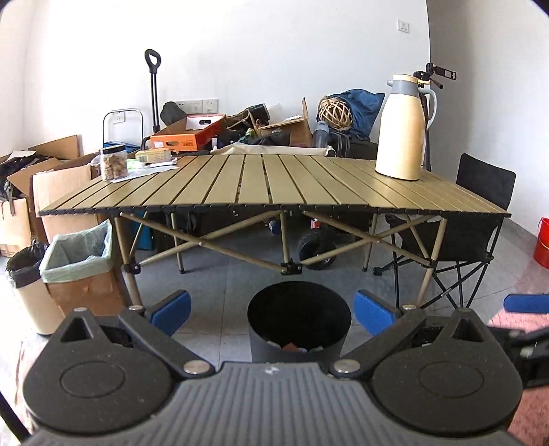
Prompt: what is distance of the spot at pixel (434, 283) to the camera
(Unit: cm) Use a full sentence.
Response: The distance from the camera to the spot at pixel (434, 283) is 100 cm.

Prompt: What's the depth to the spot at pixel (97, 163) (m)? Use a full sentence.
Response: In this image, the depth of the spot at pixel (97, 163) is roughly 1.04 m.

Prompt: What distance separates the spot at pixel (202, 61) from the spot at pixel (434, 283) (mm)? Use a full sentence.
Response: Measured point to point, the spot at pixel (202, 61) and the spot at pixel (434, 283) are 1685 mm apart.

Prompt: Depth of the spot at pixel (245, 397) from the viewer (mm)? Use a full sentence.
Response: The range from the camera to the spot at pixel (245, 397) is 48 mm.

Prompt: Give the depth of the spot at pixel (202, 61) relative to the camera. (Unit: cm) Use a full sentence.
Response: The spot at pixel (202, 61) lies at roughly 120 cm from the camera.

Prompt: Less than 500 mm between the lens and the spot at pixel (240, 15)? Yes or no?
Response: no

